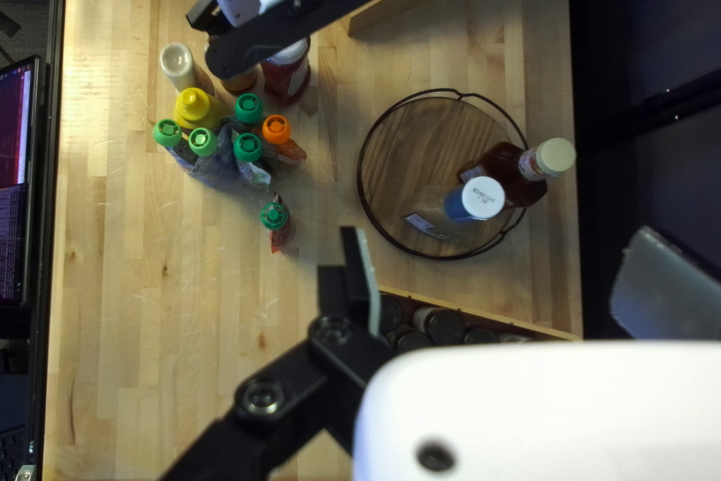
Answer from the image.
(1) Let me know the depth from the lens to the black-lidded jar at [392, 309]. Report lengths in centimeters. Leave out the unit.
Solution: 59.2
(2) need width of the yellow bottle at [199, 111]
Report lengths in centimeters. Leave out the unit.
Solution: 5.9
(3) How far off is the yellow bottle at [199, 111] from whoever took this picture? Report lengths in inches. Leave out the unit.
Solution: 21.8
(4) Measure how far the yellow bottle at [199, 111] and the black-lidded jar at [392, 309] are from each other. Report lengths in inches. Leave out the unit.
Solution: 13.4
